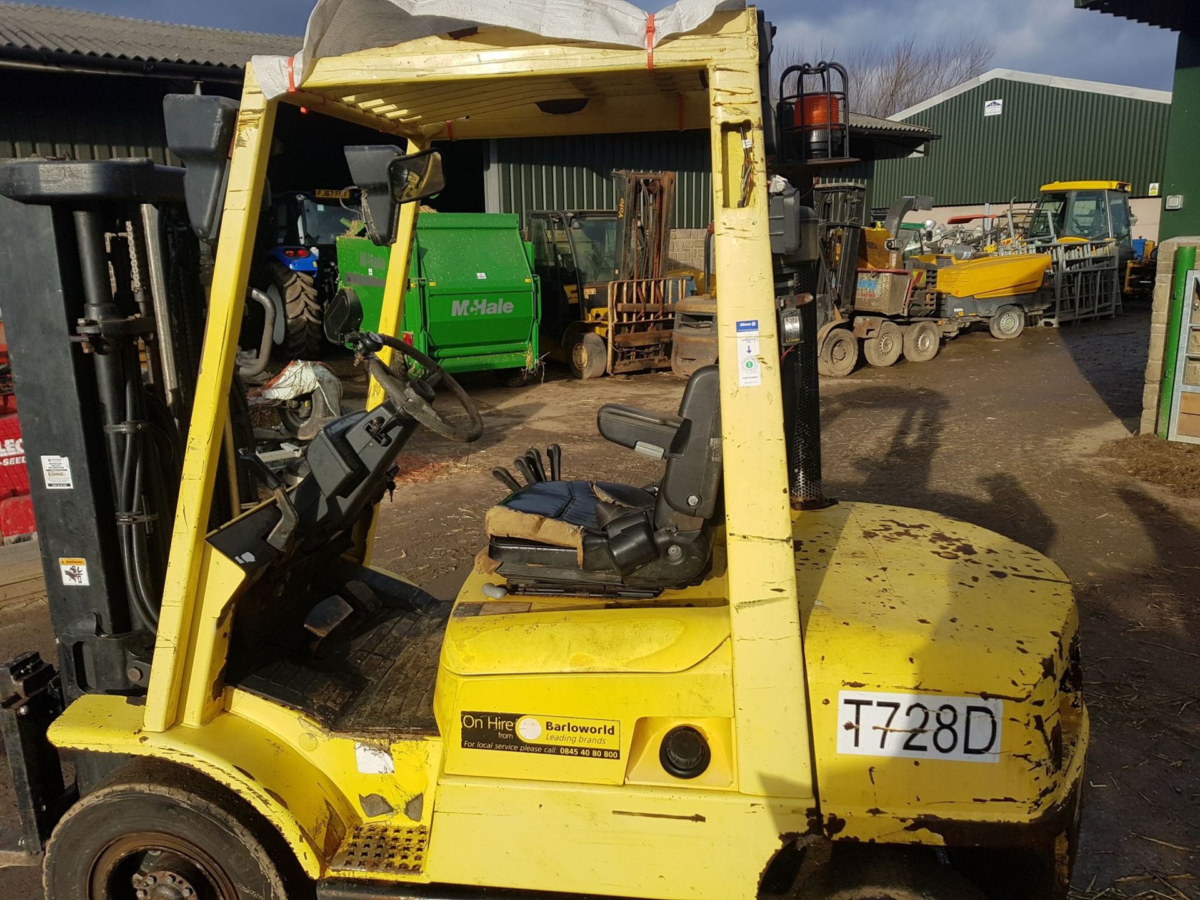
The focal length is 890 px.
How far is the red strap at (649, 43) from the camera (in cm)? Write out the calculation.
Opposite edges: (650, 13), (650, 72)
Actual size: about 13.1 cm
Size in the image = 72 - 13 = 59 px
Depth = focal length * actual size / size in the image = 890 * 13.1 / 59 = 197.6 cm
